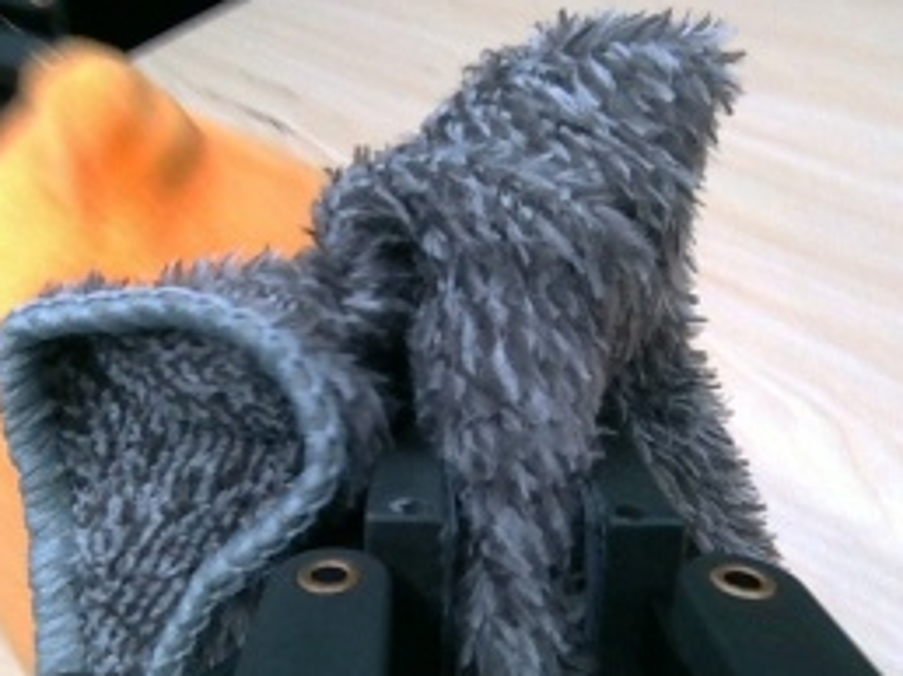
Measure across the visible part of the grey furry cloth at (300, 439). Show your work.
Real size ≈ 9.0 cm
Opposite edges: (18, 462), (723, 407)
Size in the image = √((723 - 18)² + (462 - 407)²) = 707 px
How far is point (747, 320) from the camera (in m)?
0.243
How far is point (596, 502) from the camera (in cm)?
7.5
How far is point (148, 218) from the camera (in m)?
0.128
